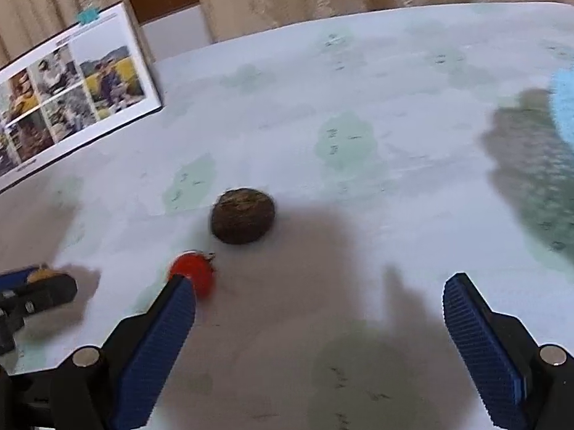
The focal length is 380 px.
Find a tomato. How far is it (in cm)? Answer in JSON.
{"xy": [195, 267], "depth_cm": 19.3}
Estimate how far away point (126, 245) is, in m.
0.248
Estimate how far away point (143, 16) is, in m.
0.717
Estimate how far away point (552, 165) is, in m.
0.215
